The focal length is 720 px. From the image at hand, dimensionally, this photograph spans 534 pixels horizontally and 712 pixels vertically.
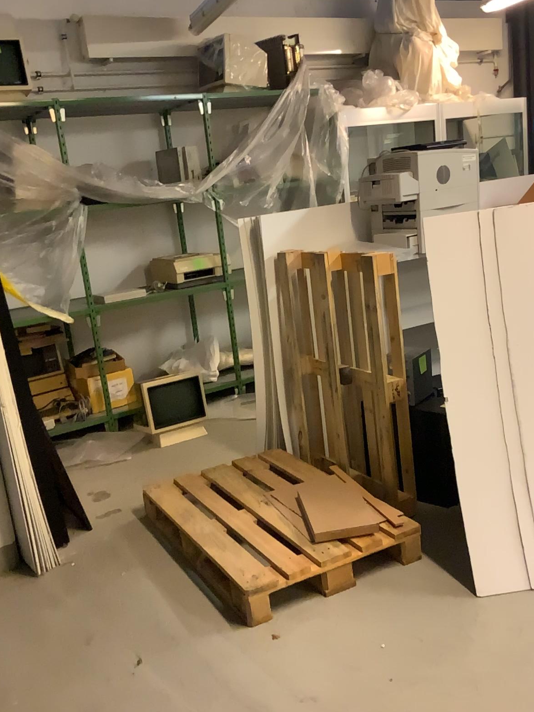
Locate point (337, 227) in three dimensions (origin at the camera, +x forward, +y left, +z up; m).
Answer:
(3.87, -0.38, 0.68)

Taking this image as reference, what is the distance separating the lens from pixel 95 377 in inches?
191

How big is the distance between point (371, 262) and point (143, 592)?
165 cm

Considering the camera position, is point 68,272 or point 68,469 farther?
point 68,272

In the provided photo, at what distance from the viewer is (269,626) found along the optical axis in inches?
101

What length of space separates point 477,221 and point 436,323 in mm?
407

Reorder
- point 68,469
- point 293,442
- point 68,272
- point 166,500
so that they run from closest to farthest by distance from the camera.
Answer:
point 166,500 → point 293,442 → point 68,469 → point 68,272

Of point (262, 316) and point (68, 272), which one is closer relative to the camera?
point (262, 316)

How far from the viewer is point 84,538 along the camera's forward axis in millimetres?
3478

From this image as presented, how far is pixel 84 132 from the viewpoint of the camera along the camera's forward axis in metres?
4.73

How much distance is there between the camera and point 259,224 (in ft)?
12.4

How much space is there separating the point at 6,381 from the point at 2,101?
226 cm

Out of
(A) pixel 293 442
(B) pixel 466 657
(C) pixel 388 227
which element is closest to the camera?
(B) pixel 466 657

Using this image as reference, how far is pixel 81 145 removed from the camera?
15.5 feet

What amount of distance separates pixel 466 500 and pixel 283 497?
3.06 feet

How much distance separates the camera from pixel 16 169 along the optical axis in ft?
14.4

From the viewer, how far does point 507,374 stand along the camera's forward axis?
8.88 feet

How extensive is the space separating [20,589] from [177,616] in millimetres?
793

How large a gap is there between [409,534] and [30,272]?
2.89 meters

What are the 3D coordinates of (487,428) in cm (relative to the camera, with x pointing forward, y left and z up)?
(270, -82, -27)

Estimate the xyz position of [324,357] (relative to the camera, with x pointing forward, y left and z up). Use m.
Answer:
(3.61, -0.28, -0.01)

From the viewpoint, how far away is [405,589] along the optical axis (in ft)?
8.87
